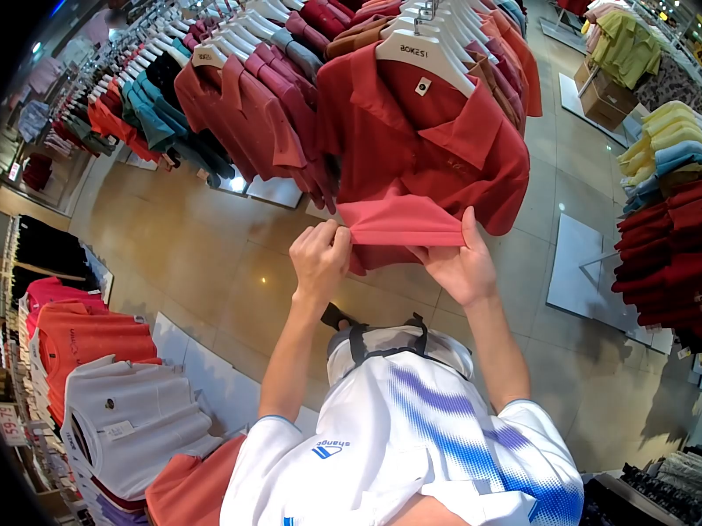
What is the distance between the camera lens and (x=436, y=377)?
37.3 cm

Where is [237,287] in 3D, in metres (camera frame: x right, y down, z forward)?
(-0.757, 0.160, 1.676)

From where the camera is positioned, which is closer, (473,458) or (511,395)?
(473,458)

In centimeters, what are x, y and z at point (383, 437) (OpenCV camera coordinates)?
(3.2, 19.9, 26.0)

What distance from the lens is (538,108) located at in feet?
1.461

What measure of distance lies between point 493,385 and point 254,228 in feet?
5.722

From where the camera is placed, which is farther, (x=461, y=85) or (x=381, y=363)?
(x=381, y=363)

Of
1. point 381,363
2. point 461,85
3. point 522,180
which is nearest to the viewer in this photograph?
point 461,85

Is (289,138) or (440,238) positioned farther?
(289,138)

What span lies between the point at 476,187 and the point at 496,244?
4.185 feet

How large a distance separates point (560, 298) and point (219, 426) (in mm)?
2330

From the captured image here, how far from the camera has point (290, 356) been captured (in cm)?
38.0

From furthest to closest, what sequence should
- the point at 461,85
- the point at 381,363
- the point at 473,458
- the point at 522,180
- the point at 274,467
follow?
the point at 381,363 > the point at 522,180 > the point at 461,85 > the point at 274,467 > the point at 473,458

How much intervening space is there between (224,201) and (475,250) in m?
2.018

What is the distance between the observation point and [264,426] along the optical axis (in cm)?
30.5

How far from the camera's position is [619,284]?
72.6cm

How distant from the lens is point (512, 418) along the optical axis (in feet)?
0.906

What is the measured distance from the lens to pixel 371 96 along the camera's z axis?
0.376 meters

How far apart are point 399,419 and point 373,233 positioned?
24.0 centimetres

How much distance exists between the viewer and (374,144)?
0.503 m

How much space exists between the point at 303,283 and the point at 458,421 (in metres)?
0.269

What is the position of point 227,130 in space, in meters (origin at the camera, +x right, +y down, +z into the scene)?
(-0.356, -0.370, 0.636)

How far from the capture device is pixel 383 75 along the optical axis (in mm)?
340
